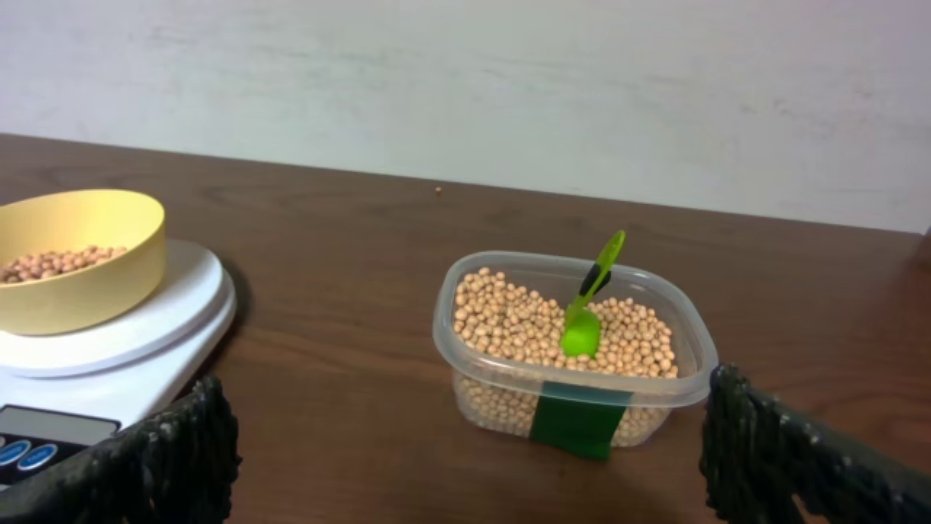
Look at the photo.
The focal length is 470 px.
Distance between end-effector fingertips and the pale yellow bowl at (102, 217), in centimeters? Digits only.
36.4

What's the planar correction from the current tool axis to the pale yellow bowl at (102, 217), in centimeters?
left by 26.3 / down by 4.2

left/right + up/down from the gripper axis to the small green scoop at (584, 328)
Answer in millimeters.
right by 75 / down by 90

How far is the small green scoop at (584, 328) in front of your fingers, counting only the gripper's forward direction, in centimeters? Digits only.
17.9

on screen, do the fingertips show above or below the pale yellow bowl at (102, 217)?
below

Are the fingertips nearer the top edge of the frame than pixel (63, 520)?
yes

